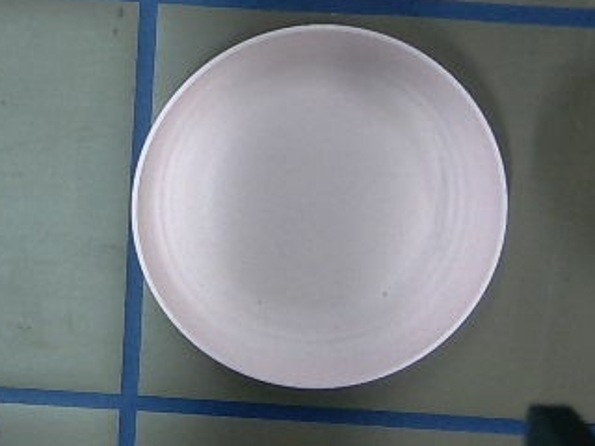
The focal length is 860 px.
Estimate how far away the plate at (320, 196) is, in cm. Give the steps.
Real size ≈ 19.9 cm
Opposite edges: (132, 206), (506, 206)
Size in the image = 506 − 132 = 374 px
Depth = focal length × real size / size in the image = 860 × 19.9 / 374 = 45.8 cm
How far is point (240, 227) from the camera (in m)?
0.483
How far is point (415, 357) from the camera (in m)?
0.470
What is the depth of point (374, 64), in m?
0.456
